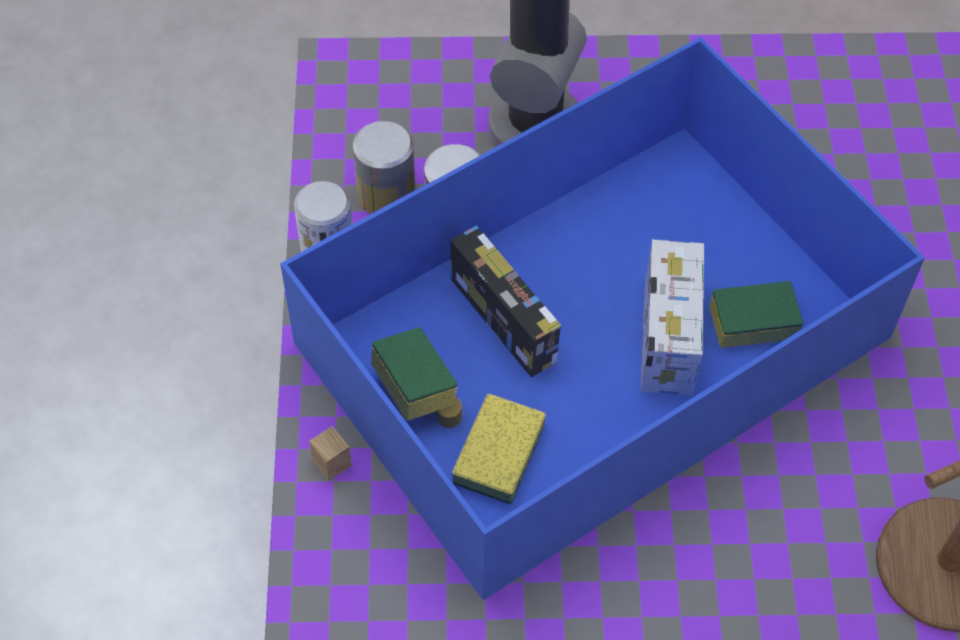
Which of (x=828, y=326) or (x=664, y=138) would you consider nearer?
(x=828, y=326)

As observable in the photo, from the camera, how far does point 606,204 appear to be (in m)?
2.034

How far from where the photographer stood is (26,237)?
9.391ft

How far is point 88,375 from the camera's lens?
106.66 inches

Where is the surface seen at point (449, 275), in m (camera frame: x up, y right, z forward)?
(0.055, -0.038, 1.973)

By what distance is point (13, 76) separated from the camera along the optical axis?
3066 millimetres

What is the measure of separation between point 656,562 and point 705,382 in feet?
0.789

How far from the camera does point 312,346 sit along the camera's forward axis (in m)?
1.845

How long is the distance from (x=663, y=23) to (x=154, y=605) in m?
1.501

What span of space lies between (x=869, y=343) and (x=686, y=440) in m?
0.292

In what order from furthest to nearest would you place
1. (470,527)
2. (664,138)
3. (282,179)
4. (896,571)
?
(282,179)
(664,138)
(896,571)
(470,527)

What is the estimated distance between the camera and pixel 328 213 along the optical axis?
1876 mm

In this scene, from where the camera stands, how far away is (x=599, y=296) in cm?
195.8

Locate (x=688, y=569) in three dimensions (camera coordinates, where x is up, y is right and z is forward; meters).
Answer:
(-0.276, 0.231, 1.768)

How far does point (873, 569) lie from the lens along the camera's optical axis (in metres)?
1.769

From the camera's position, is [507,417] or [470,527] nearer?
[470,527]

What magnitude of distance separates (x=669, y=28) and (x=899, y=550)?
63.39 inches
